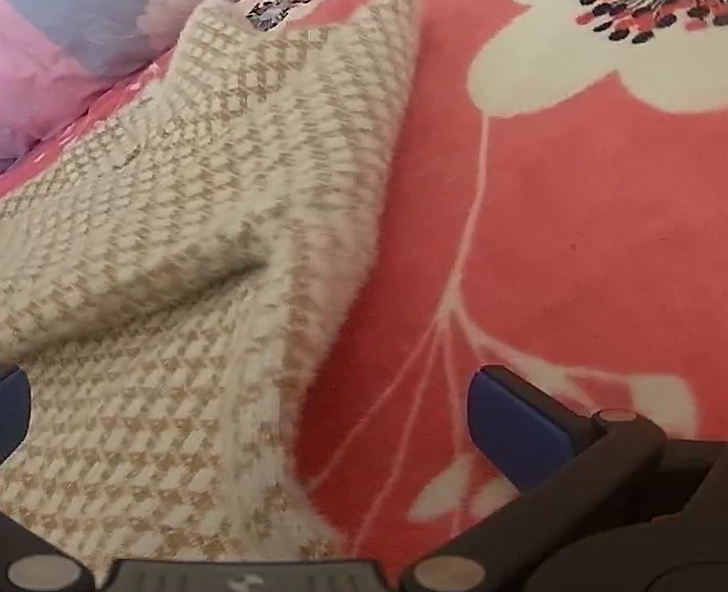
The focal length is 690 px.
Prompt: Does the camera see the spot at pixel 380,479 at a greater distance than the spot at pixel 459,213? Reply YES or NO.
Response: NO.

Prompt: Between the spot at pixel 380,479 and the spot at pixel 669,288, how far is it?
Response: 8.6 cm.

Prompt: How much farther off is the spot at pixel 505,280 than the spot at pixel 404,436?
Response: 2.8 cm.

